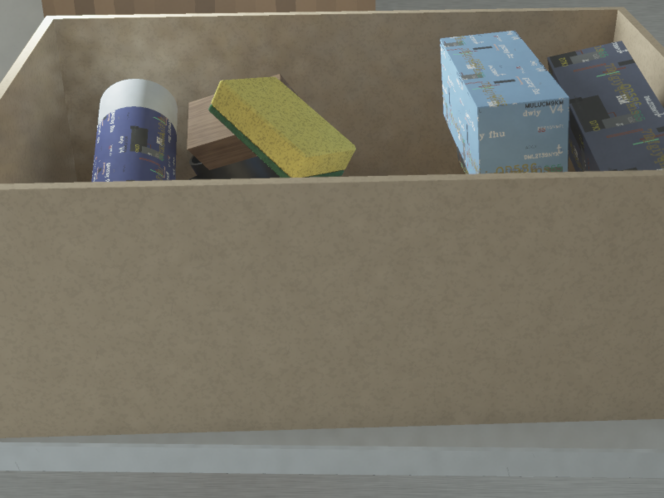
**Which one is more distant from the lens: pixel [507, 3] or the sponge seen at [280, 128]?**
It would be pixel [507, 3].

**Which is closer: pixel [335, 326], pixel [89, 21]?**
Pixel [335, 326] is nearer.

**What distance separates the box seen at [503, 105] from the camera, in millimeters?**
Roughly 766 mm from the viewpoint.

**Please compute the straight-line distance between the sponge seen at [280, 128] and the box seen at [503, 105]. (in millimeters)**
About 181 mm, straight-line.

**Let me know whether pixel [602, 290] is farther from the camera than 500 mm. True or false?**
True.

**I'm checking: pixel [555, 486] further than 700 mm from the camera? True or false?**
True.

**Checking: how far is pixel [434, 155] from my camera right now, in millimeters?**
About 1125 mm from the camera.

